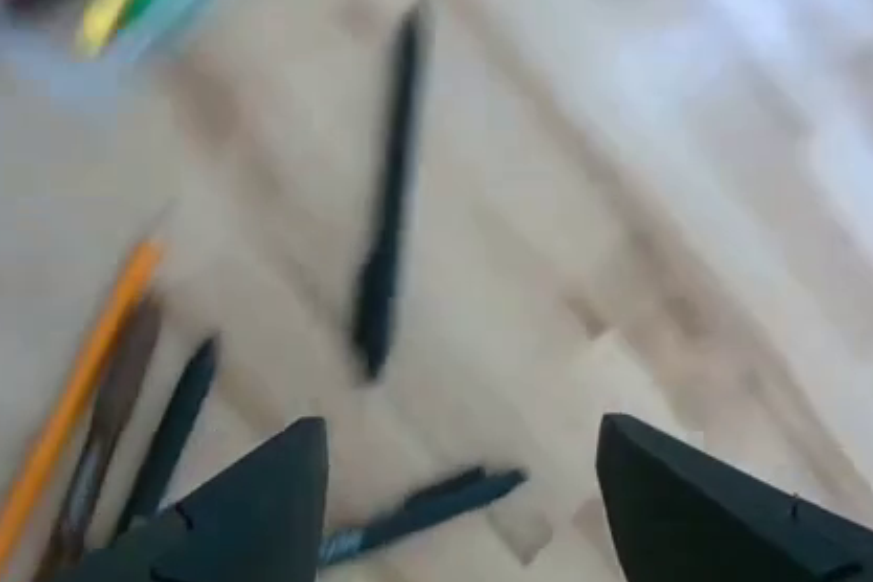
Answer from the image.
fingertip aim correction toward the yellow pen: 0.114 m left / 0.078 m up
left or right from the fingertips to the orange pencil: left
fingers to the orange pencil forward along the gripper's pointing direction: 0.120 m
